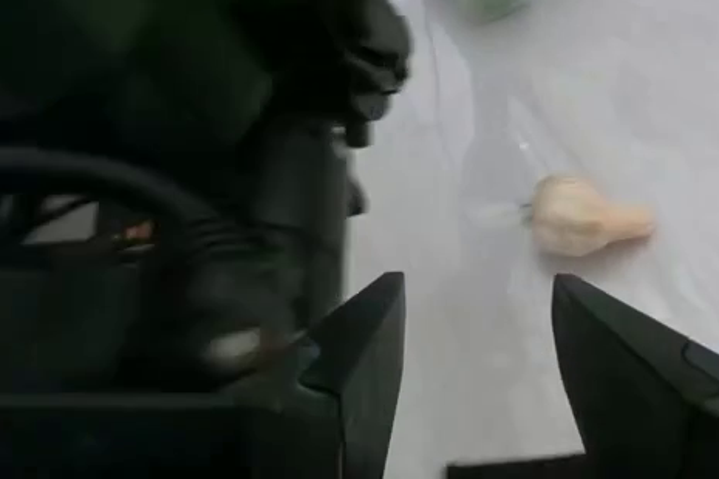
- end effector advance needed to reach the garlic: 13.0 centimetres.
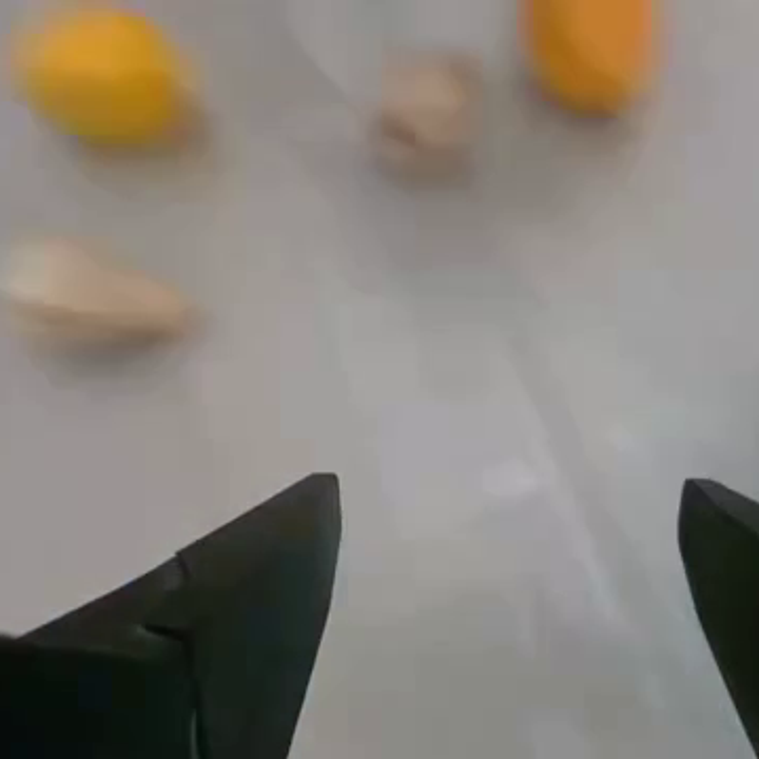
- end effector advance needed to reach the lemon at column 95, row 60: 18.5 centimetres.
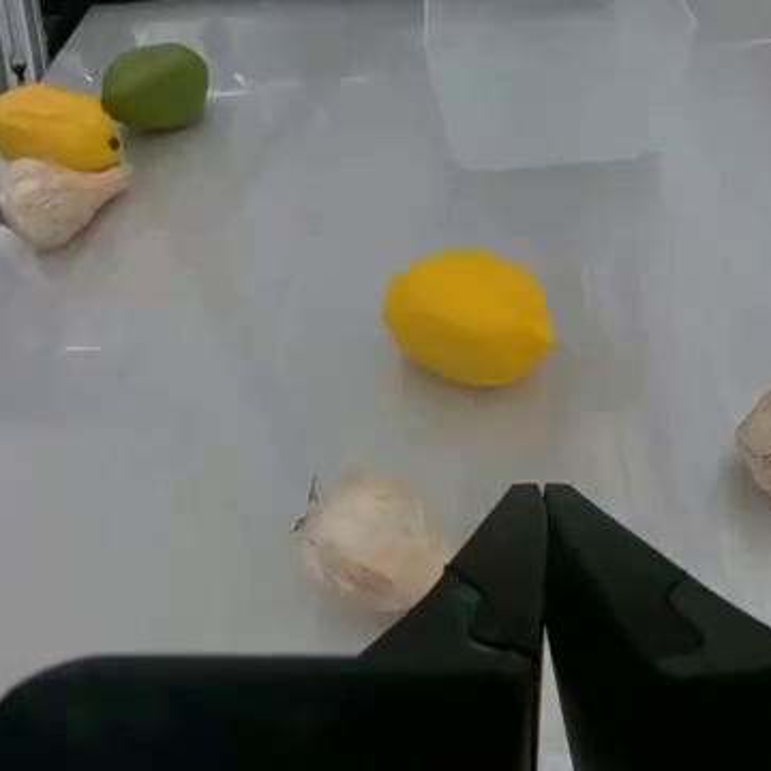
- end effector advance needed to reach the lemon at column 465, row 311: 15.0 centimetres.
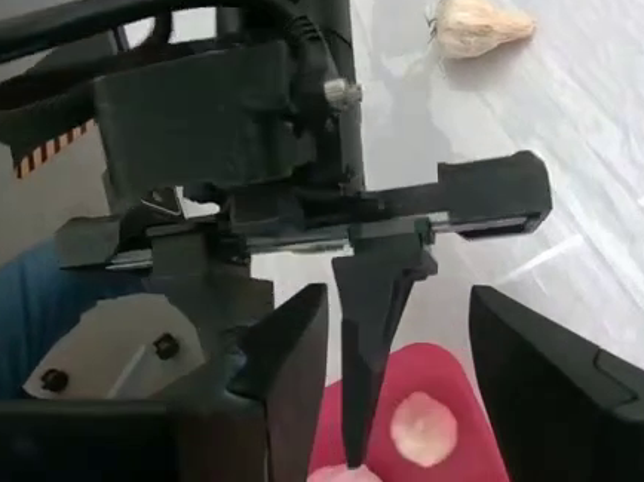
- end effector advance needed to reach the garlic at column 475, row 27: 22.3 centimetres.
